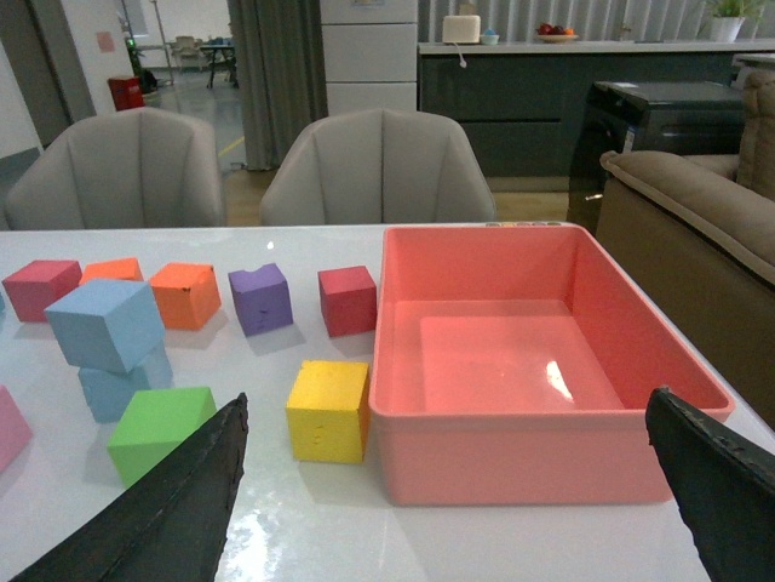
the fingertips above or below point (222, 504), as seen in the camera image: above
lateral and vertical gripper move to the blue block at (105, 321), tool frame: 10 inches left / 6 inches down
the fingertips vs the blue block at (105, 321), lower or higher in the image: lower
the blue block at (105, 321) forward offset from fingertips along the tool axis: 10 inches
